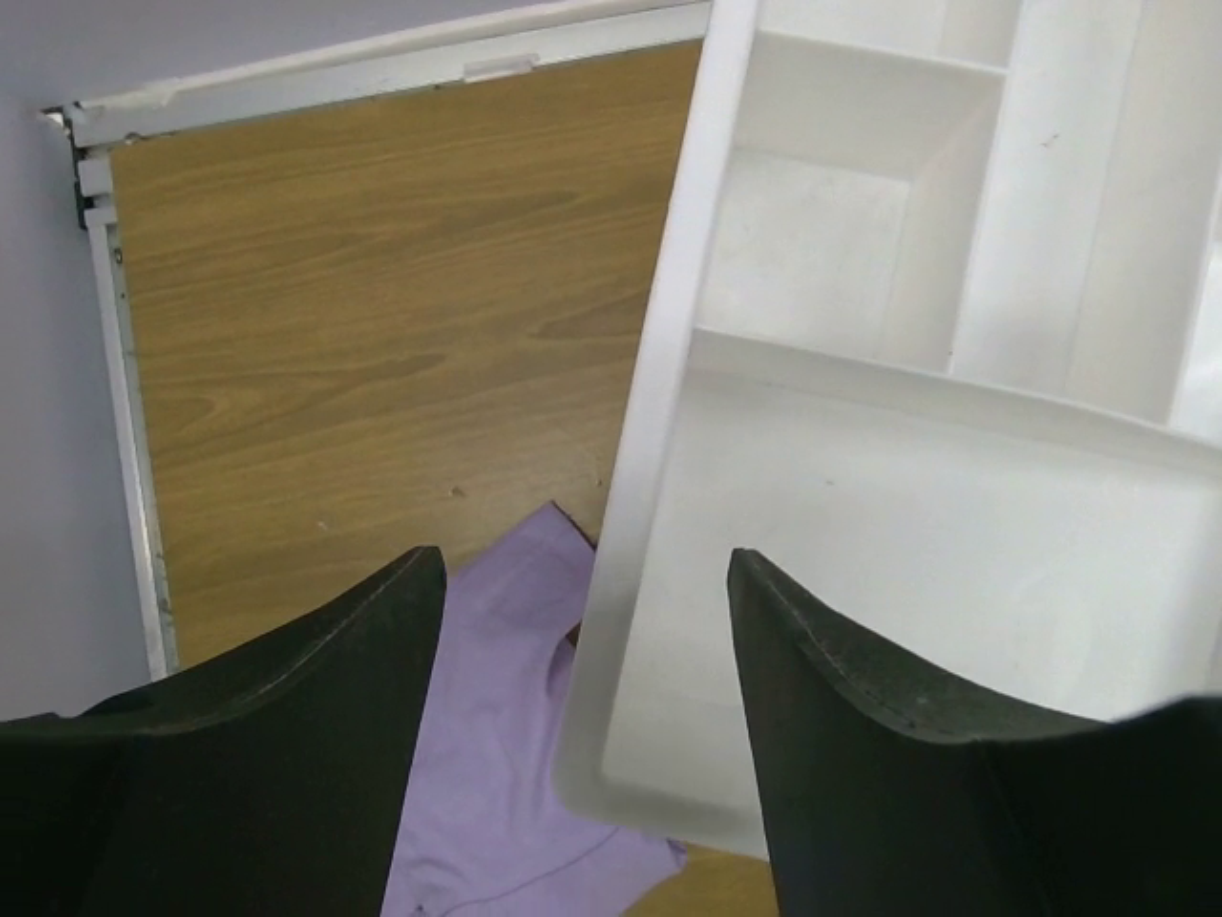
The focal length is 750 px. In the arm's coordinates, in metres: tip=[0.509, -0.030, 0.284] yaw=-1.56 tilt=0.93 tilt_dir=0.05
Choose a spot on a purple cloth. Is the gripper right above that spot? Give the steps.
Purple cloth: at (489, 845)
Where the gripper would land: (584, 562)
Offset right in the image ≈ -0.068 m
Offset up in the image ≈ -0.160 m
Image right, in the arm's axes = (cos(yaw), sin(yaw)) = (cos(-1.56), sin(-1.56)) = (0.011, -1.000)
Image up, in the arm's axes = (-sin(yaw), cos(yaw)) = (1.000, 0.011)
Move = offset right · image right + offset up · image up = -0.068 · (0.011, -1.000) + (-0.160) · (1.000, 0.011) = (-0.161, 0.066) m
Target = tip + move = (0.509, -0.030) + (-0.161, 0.066) = (0.348, 0.036) m
Length of the move = √((-0.161)² + 0.066²) = 0.174 m
Lined up (within 0.02 m)? 0.174 ≥ 0.02, so no
